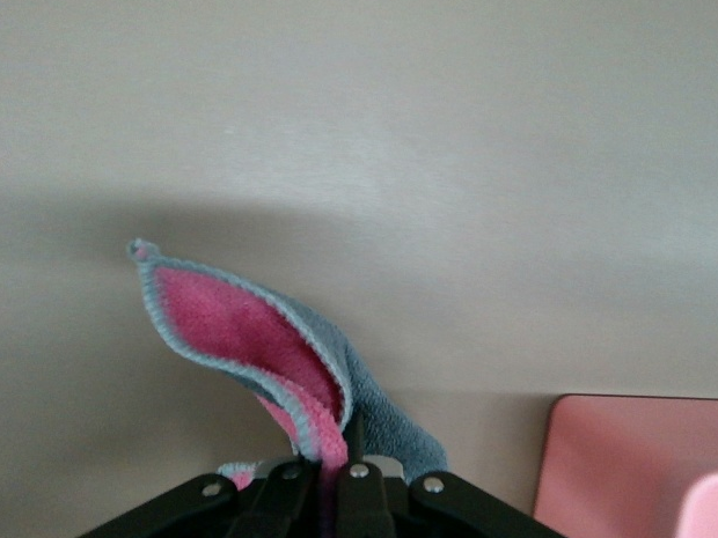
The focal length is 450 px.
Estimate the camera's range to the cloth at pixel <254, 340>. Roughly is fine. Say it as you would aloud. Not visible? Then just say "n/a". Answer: fifteen centimetres
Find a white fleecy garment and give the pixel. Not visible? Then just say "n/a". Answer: n/a
